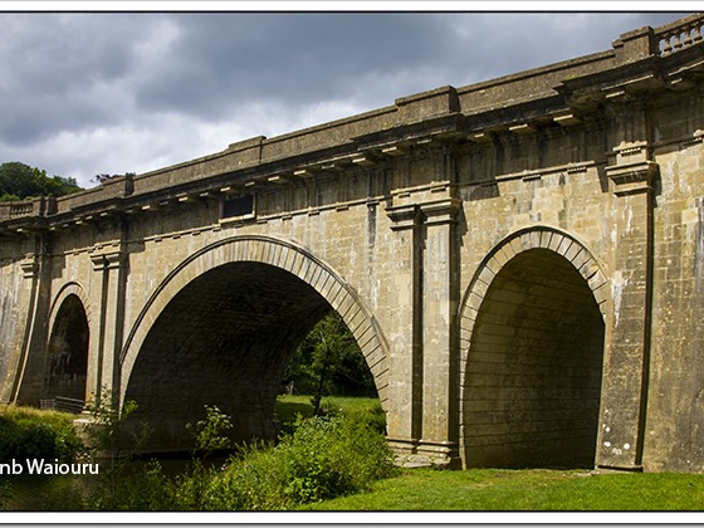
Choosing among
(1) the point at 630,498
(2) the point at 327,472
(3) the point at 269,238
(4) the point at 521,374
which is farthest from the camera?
(3) the point at 269,238

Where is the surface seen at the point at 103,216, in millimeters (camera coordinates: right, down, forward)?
(-7242, -1375, 23270)

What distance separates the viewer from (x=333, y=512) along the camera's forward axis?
9803 millimetres

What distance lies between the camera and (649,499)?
927cm

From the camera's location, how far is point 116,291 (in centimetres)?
2279

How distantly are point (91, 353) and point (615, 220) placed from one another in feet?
54.5

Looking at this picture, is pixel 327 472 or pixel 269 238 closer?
pixel 327 472

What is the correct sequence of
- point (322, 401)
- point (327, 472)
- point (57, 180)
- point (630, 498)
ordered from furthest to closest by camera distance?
point (57, 180) → point (322, 401) → point (327, 472) → point (630, 498)

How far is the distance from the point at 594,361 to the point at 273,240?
7.53 m

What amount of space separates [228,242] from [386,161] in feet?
18.1

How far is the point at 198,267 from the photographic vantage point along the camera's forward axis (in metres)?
20.6

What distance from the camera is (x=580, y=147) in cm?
1324

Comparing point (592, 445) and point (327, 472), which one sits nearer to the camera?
point (327, 472)

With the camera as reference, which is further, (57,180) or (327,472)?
(57,180)

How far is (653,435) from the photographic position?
1113cm

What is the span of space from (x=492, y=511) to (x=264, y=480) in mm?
3513

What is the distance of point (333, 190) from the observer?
17246mm

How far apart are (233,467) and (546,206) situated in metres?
6.63

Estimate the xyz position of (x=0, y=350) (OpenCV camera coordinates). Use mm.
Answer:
(-12113, 2968, 27459)

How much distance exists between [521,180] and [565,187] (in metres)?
0.89

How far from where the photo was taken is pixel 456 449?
14.0 meters

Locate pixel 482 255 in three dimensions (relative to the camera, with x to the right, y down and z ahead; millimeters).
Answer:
(2290, -144, 14132)

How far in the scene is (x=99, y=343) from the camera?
2313 cm
